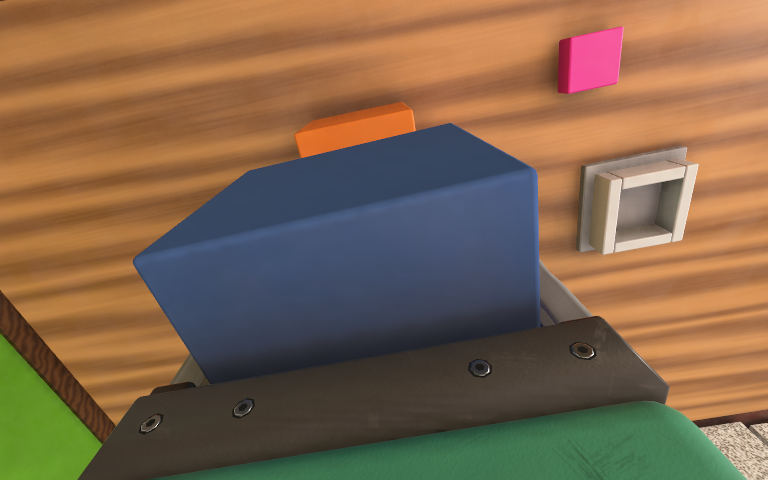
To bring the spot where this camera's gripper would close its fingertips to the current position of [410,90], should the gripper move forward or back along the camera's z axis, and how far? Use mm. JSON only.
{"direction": "forward", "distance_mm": 171}

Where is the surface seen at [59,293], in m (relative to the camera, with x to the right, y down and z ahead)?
(-0.415, 0.068, 0.426)

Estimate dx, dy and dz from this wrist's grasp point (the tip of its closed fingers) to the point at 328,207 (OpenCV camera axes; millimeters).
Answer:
(-9, -18, -86)

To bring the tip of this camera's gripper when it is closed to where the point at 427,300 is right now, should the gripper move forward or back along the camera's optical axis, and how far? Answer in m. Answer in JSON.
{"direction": "back", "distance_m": 0.079}

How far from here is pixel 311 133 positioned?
0.863ft

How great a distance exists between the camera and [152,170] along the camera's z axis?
36.2 cm

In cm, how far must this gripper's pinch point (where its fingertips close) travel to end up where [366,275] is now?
8.3

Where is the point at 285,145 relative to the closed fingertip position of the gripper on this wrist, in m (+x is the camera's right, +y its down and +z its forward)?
(-0.101, -0.111, 0.191)

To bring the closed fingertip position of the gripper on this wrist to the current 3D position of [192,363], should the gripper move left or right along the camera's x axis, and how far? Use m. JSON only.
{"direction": "left", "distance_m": 0.057}

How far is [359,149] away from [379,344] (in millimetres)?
80

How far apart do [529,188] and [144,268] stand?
9.0cm

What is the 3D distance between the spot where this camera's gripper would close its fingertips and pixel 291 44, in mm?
260

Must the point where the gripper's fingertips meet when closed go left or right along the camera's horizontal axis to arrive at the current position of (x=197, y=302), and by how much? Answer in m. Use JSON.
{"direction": "left", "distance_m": 0.042}

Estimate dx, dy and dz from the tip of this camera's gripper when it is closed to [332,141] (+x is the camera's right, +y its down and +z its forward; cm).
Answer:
(-3.7, -8.9, 10.2)

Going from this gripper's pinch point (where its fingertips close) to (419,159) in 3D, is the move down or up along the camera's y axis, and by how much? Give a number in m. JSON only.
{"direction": "up", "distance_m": 0.034}

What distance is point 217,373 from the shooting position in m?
0.09

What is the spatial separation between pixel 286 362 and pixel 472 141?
8.6 centimetres

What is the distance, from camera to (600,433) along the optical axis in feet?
0.17

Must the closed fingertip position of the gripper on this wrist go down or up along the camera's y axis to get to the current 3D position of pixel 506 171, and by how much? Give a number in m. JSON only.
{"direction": "up", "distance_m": 0.025}

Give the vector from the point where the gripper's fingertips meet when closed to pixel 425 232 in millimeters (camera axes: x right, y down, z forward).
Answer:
(14, -12, -88)
